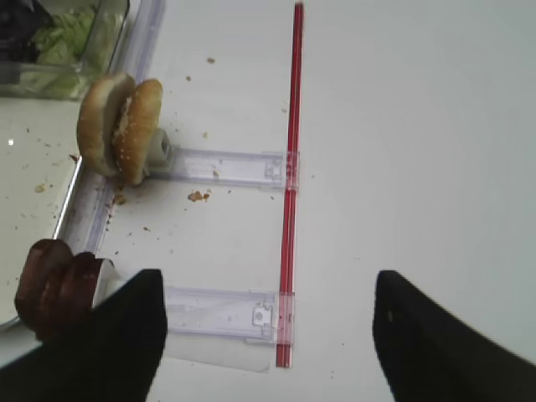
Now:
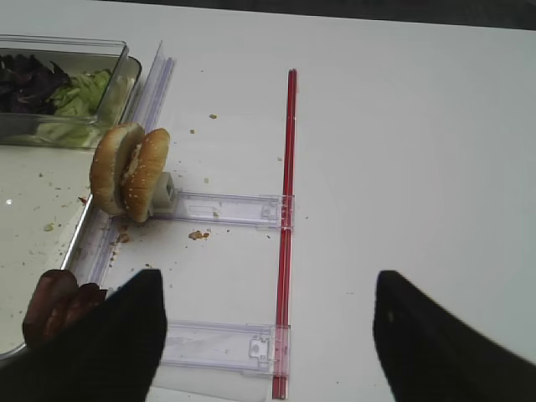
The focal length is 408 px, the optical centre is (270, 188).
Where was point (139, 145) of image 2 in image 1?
[129, 99]
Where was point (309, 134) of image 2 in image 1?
[317, 81]
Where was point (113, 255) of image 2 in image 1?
[109, 218]
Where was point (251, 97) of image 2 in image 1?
[253, 37]
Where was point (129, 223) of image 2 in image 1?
[124, 183]
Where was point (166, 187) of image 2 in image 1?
[161, 145]
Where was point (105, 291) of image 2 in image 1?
[102, 261]
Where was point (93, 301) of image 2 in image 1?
[89, 273]
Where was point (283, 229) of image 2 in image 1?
[287, 189]
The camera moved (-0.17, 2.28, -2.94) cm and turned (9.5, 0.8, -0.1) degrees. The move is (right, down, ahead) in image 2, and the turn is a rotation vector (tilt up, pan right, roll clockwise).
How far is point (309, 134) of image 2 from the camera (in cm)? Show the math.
Same point in image 1: (317, 81)
Lens distortion: small
With the camera's turn undone = (317, 81) rotated by (-9.5, -0.8, 0.1) degrees = (310, 151)
Parallax in y = 151 − 134 = 17 px
Pixels from centre = 151 − 188 = -37 px
Depth = (focal length × move down − pixels from centre × move ahead) ÷ parallax = (408 × 2.28 − (-37) × (-2.94)) ÷ 17 = (930.24 − 108.78) ÷ 17 = 821.46 ÷ 17 = 48.3 cm
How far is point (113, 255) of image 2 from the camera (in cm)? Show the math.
Same point in image 1: (109, 218)
Lens distortion: small
With the camera's turn undone = (109, 218) rotated by (-9.5, -0.8, 0.1) degrees = (98, 288)
Parallax in y = 288 − 255 = 33 px
Pixels from centre = 288 − 188 = 100 px
Depth = (focal length × move down − pixels from centre × move ahead) ÷ parallax = (408 × 2.28 − 100 × (-2.94)) ÷ 33 = (930.24 − (-294)) ÷ 33 = 1224.24 ÷ 33 = 37.1 cm
